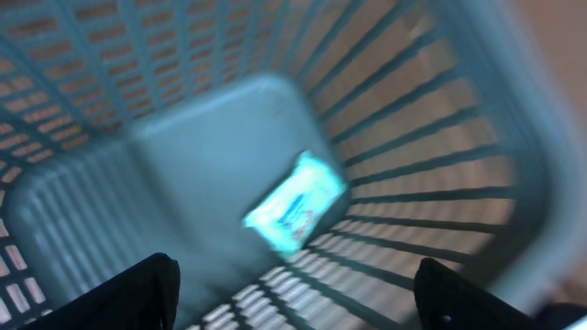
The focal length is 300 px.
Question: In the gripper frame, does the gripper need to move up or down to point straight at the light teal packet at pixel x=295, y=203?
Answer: down

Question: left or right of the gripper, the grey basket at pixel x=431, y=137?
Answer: right

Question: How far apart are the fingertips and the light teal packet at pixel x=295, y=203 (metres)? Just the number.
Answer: 0.28

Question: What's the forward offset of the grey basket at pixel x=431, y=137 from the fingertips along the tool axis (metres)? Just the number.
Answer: 0.19

